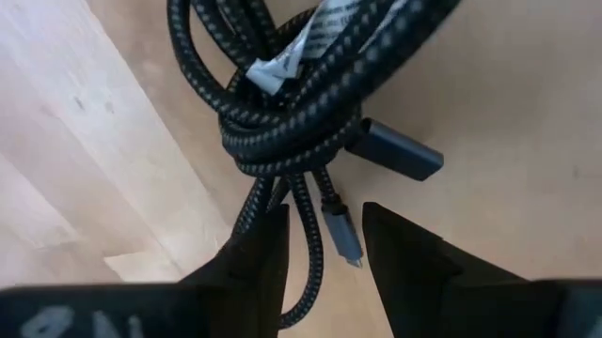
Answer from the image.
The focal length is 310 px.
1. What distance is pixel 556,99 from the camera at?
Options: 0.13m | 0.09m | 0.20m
0.09m
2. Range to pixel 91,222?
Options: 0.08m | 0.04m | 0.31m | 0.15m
0.15m
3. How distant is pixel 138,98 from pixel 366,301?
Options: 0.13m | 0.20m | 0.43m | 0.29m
0.13m
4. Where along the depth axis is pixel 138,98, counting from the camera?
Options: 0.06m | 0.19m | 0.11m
0.11m
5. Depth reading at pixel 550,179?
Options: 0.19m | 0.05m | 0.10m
0.10m
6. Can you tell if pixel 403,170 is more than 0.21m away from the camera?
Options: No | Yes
No
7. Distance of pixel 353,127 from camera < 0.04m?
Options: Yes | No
No
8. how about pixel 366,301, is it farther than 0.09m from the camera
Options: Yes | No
Yes
